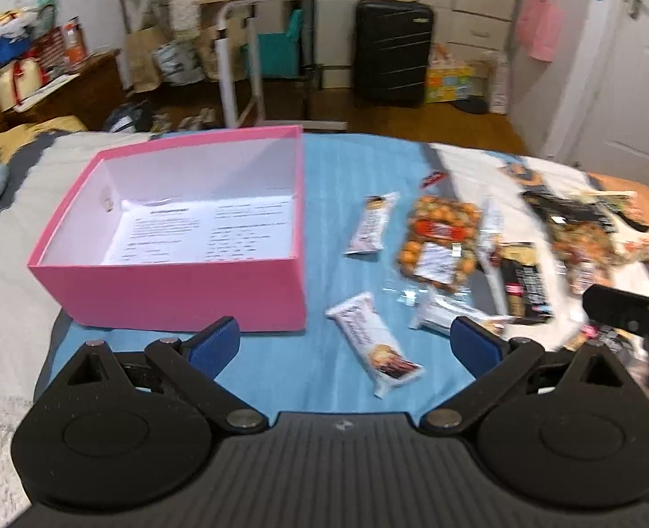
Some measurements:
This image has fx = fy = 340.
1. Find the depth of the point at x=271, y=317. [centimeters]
30.5 centimeters.
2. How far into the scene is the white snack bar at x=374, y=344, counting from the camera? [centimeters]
29.6 centimeters.
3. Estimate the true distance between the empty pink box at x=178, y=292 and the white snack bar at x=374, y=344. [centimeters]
17.6 centimeters.
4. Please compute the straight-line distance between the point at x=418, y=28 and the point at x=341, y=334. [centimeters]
142.8 centimeters.
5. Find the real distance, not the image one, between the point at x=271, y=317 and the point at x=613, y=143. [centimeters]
161.7 centimeters.
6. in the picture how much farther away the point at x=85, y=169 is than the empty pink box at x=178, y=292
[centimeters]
7.4 centimeters.
